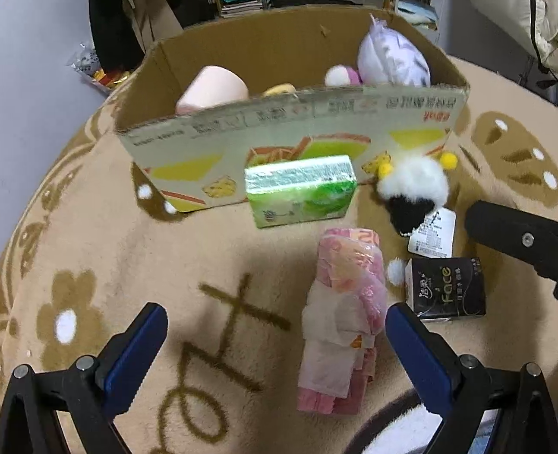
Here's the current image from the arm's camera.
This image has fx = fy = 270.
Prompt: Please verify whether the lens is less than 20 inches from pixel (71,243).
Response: yes

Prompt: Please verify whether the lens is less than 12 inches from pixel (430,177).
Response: yes

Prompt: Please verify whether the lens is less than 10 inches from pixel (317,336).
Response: yes

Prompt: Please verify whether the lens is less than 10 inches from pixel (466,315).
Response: yes

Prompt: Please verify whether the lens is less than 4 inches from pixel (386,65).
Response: no

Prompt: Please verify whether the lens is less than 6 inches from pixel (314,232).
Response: no

